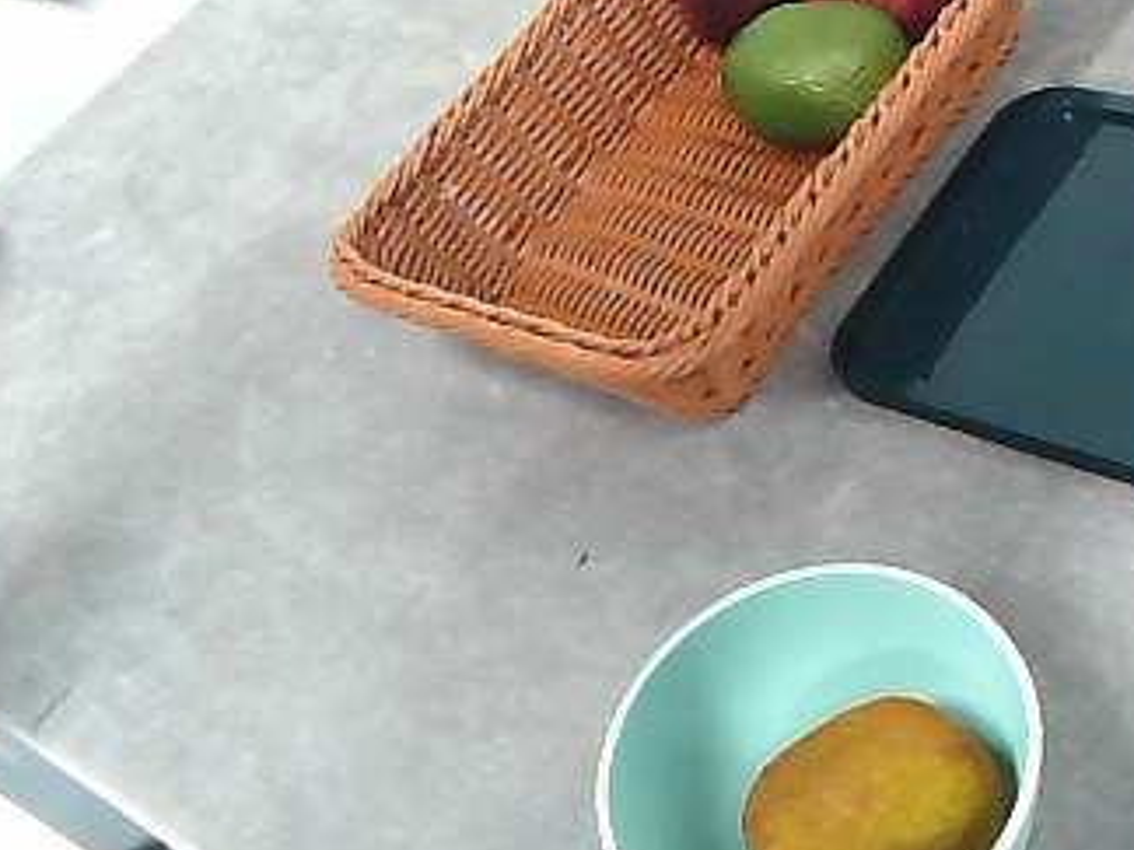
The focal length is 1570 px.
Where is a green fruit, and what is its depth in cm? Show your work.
Position in the image: (810, 68)
Opposite edges: (752, 132), (857, 1)
Size in pixels = sqrt((857 - 752)**2 + (132 - 1)**2) = 168 px
Physical size ~ 6.2 cm
Distance = focal length * physical size / size in pixels = 1570 * 6.2 / 168 = 57.9 cm
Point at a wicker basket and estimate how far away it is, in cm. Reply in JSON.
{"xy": [603, 201], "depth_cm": 65.2}
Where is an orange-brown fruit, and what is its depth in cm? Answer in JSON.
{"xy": [876, 816], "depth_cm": 40.5}
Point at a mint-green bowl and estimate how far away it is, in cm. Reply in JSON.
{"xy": [659, 788], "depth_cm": 43.9}
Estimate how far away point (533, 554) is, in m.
0.561
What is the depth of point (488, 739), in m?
0.517
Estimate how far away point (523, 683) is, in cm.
52.6
